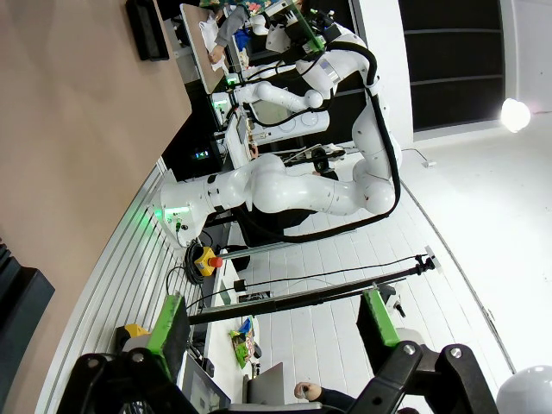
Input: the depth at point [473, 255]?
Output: Roughly 2.65 m
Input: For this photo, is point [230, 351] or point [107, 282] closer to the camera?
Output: Point [107, 282]
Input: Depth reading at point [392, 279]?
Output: Roughly 0.68 m
